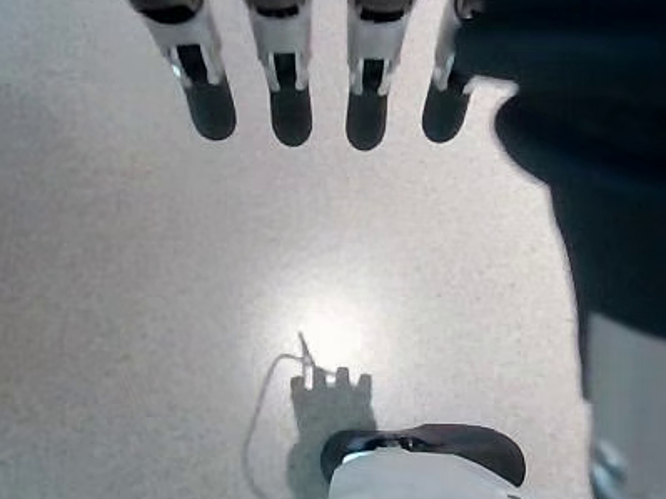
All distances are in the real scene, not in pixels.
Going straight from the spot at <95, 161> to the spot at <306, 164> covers 23.4 centimetres.
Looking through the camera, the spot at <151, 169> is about 59.8 centimetres away.
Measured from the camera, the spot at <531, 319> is 54.0 centimetres away.
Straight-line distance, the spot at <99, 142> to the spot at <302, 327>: 31.5 centimetres.
